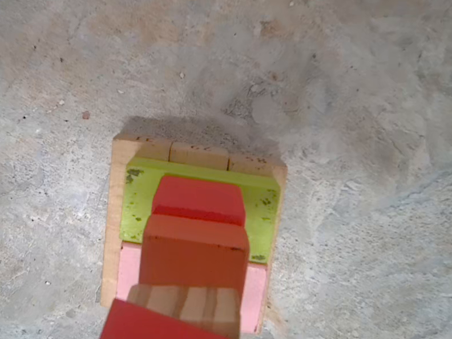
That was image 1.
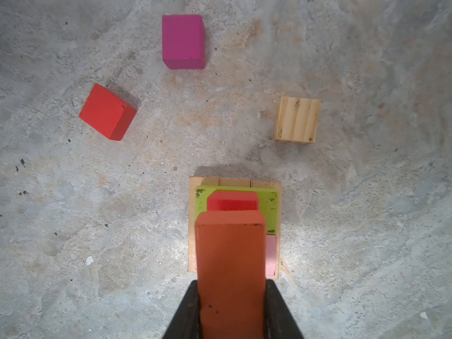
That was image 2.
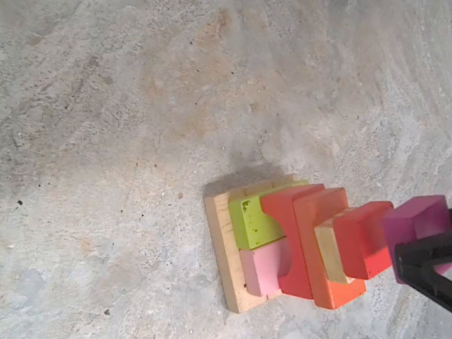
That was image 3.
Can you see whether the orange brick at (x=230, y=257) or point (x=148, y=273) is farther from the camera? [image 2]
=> That would be point (x=148, y=273).
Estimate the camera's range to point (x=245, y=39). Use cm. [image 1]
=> Estimated at 16.4 centimetres.
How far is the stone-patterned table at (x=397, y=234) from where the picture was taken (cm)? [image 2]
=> Roughly 15.2 centimetres.
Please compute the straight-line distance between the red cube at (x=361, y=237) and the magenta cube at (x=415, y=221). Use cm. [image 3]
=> About 2.8 centimetres, straight-line.
